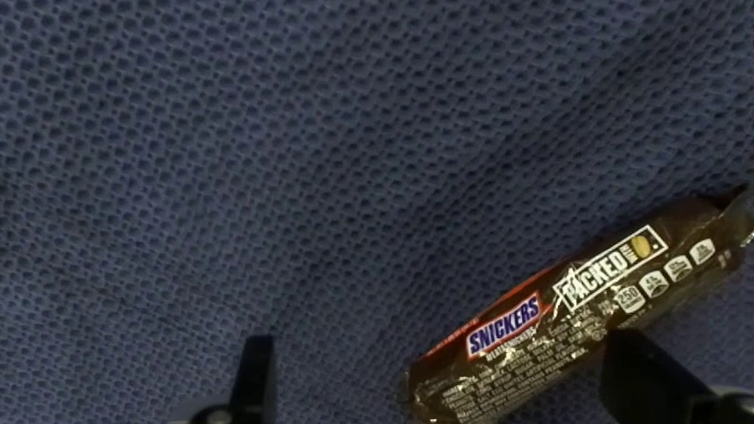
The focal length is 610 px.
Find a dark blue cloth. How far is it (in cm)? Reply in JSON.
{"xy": [169, 174], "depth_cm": 20.6}
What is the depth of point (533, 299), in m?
0.214
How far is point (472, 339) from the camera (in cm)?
22.0
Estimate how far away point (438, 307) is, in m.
0.230
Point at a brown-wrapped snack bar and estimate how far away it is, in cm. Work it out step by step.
Position in the image: (607, 290)
Endpoints: (414, 418), (742, 202)
Span in pixels = √((742 − 414)² + (418 − 202)²) = 393 px
True span ≈ 12.8 cm
Distance from the camera = focal length × true span ÷ span in pixels = 610 × 12.8 ÷ 393 = 19.9 cm
